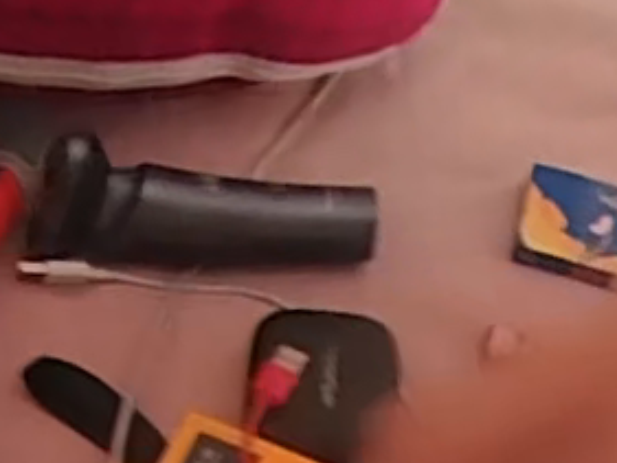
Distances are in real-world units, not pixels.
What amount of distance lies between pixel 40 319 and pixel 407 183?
0.193 m

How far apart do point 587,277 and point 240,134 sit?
185 millimetres

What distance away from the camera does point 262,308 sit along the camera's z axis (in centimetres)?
59.5

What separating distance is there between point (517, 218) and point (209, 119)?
0.525ft

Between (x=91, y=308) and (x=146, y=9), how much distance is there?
0.447 feet

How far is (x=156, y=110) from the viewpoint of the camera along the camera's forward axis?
0.645 m

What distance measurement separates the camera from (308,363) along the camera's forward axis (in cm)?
53.9

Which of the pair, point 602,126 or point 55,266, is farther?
point 602,126

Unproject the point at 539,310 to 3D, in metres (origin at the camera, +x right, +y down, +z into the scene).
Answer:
(0.104, 0.036, 0.596)

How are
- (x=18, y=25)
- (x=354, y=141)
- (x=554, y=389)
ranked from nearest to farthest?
(x=554, y=389) < (x=18, y=25) < (x=354, y=141)

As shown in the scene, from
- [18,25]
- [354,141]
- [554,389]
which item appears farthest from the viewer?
[354,141]

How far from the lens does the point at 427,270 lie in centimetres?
60.7

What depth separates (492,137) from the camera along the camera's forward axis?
26.58 inches

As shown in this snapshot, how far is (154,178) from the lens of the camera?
589 mm

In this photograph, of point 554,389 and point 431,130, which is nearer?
point 554,389

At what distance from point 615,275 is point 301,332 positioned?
0.161m

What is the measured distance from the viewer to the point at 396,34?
0.640m

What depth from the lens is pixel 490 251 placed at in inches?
24.62

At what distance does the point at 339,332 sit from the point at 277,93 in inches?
5.90

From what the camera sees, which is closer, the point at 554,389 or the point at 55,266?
the point at 554,389

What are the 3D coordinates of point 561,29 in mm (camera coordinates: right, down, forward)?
(141, -113, 738)

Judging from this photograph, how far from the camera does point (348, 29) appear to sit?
623 mm

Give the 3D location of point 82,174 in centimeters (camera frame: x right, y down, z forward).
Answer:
(-10.2, -2.6, 57.5)
